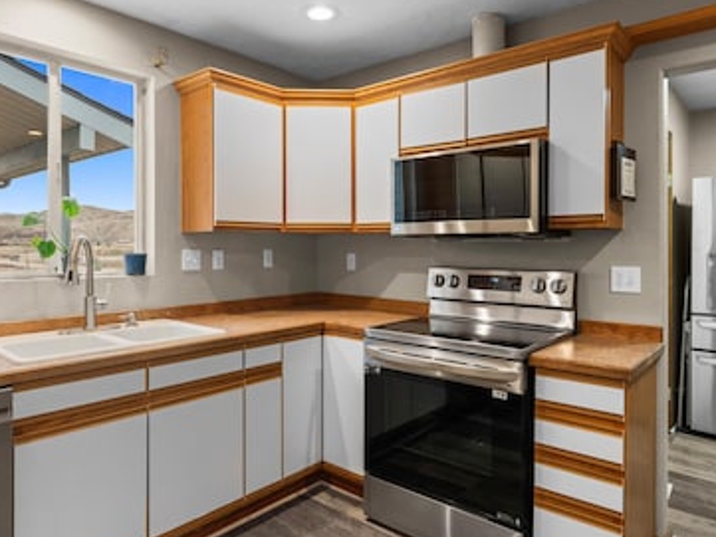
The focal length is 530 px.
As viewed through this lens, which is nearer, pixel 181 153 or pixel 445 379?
pixel 445 379

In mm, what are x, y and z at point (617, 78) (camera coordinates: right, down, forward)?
(1173, -868, 2405)

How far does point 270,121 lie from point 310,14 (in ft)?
2.09

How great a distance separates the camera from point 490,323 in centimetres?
286

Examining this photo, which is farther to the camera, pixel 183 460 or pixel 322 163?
pixel 322 163

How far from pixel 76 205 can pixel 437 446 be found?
2.01m

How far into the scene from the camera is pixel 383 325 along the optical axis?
2.68 m

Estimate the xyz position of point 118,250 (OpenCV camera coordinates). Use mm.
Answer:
(-1309, -101, 2808)

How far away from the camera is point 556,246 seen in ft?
8.99

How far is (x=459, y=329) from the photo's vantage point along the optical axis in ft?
8.71

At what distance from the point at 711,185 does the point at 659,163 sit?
1754 mm

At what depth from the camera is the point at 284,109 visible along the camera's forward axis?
3.13 m

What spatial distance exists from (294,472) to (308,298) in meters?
1.31

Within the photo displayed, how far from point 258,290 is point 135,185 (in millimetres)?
1005

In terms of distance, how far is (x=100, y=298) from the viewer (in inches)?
103

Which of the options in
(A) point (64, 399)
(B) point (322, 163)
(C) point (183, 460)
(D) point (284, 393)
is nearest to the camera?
(A) point (64, 399)

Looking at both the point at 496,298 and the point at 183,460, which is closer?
the point at 183,460

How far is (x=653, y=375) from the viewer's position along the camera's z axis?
2.36 meters

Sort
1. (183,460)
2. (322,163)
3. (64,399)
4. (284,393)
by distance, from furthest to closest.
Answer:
(322,163) > (284,393) > (183,460) > (64,399)

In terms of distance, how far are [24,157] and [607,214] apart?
8.94 ft

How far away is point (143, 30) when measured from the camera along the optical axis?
2.74 metres

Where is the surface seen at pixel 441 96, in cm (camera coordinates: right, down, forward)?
(44, -92, 279)

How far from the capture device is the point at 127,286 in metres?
2.72
